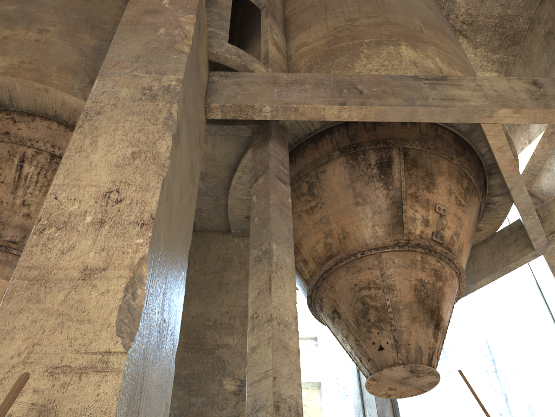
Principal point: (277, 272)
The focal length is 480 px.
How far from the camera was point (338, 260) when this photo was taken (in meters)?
5.55

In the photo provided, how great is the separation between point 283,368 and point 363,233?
2.35m

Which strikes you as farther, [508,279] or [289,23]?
[508,279]

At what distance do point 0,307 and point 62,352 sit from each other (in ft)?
1.37

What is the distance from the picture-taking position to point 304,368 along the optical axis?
46.4 metres

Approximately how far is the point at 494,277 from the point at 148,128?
232 inches

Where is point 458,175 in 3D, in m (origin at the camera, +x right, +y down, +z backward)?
(2.23, -1.20, -5.86)

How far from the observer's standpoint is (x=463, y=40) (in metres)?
10.3

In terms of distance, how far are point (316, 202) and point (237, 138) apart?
52.2 inches

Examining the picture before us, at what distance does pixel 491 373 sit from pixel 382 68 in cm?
4799

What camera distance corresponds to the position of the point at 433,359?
5.23 meters

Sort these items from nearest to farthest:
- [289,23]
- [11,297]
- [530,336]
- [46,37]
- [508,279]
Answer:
[11,297] < [46,37] < [289,23] < [508,279] < [530,336]

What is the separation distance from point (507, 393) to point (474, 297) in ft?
86.7

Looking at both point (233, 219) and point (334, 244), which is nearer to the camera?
point (334, 244)

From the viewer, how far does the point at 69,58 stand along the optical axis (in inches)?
229

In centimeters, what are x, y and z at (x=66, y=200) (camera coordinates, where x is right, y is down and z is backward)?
(-117, -40, -264)

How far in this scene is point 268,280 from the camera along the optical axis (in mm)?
4167

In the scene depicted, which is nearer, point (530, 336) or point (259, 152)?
point (259, 152)

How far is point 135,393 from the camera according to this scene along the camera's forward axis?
220 centimetres

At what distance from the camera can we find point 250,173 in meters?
6.37

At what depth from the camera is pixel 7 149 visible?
5.47 metres

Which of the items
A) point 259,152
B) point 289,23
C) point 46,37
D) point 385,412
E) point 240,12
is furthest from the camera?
point 240,12

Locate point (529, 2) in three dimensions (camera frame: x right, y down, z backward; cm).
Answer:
(514, -550, -970)
